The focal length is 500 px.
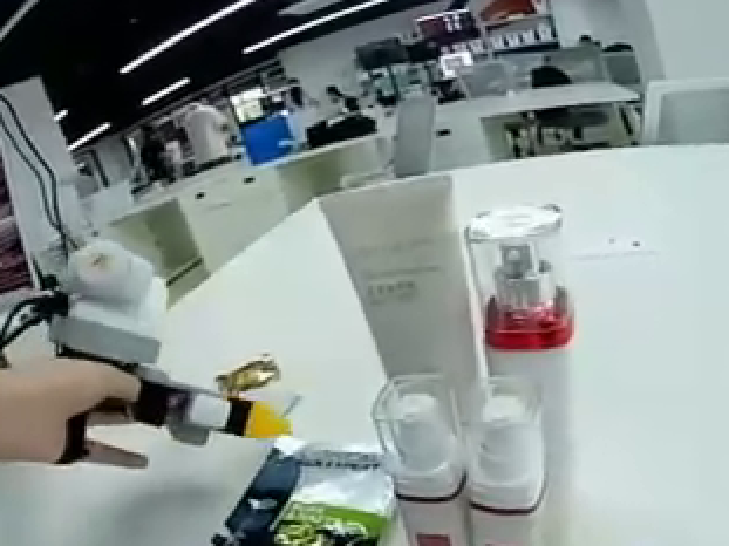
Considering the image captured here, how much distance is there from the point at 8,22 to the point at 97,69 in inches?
72.59

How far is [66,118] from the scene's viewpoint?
4843mm

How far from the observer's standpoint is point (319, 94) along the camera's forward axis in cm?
600.4

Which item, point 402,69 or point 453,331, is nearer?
point 453,331

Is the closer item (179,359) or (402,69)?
(179,359)

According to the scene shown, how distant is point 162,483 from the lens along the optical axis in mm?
357

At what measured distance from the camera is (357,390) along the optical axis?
41.4cm

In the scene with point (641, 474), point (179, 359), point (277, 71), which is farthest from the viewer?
point (277, 71)

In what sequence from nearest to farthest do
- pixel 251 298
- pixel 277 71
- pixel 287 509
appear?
pixel 287 509
pixel 251 298
pixel 277 71

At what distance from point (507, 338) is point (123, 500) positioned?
0.341m

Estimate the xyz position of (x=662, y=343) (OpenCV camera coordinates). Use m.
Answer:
(0.246, 0.044, 0.352)

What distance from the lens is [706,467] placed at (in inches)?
9.04

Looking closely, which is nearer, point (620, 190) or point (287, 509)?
point (287, 509)

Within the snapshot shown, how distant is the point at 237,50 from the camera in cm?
554.0

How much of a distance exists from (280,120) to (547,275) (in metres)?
2.994

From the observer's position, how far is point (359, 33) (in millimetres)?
5795

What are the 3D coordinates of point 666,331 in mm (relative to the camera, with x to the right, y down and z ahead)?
(260, 36, 365)

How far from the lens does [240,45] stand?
18.106 feet

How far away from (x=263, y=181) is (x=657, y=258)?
2.553 m

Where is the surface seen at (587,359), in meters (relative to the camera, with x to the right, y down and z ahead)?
(0.179, 0.061, 0.363)

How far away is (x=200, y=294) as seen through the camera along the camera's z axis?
0.832 metres

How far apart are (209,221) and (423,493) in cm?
307.5

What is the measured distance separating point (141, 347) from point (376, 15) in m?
6.364
